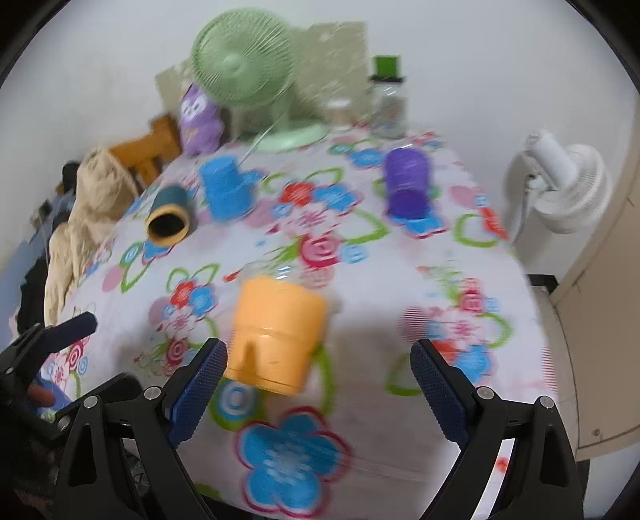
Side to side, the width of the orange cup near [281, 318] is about 6.2 centimetres.
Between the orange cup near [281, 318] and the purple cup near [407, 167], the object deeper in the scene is the purple cup.
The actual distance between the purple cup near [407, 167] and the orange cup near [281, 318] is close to 22.1 centimetres.
